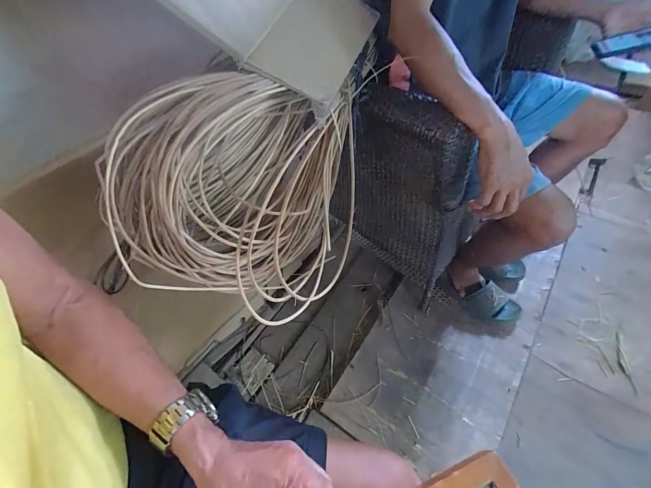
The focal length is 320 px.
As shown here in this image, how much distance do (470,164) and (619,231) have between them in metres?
0.905

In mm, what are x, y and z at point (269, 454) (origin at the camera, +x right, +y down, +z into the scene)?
(-55, 209, 315)

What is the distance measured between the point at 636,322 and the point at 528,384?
15.09 inches

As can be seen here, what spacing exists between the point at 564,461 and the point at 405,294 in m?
0.517

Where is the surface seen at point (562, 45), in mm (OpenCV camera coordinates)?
(515, -432, 691)

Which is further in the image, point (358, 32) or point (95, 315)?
point (358, 32)

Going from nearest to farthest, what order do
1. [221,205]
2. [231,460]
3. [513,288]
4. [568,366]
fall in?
[231,460] → [221,205] → [568,366] → [513,288]

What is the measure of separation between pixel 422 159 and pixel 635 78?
177.4 centimetres

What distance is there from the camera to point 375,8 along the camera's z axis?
23.02 inches

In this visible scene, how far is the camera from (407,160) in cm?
59.9

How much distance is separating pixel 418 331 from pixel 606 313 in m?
0.532

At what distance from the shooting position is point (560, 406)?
2.495 ft

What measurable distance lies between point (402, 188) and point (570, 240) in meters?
0.740

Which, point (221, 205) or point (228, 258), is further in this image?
point (221, 205)

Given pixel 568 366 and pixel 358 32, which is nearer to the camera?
pixel 358 32

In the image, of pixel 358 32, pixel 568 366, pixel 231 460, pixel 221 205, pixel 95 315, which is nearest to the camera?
pixel 231 460

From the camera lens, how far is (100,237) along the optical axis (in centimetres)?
67.2

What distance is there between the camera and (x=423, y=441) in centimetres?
74.6

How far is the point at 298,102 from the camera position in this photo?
19.55 inches

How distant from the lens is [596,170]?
1.208m

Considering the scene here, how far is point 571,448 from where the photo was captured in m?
0.713

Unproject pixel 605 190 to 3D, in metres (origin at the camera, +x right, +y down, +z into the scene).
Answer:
(1.015, -0.196, 1.151)

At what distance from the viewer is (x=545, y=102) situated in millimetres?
667
